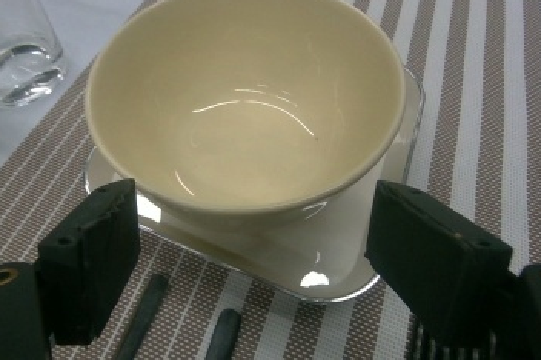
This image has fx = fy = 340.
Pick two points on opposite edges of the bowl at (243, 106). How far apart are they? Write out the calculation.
Real size ≈ 11.4 cm
Edge pixels: (86, 110), (403, 110)
Size in pixels = 403 - 86 = 317 px
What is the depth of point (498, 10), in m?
0.24
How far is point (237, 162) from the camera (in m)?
0.18
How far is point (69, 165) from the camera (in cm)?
19.6
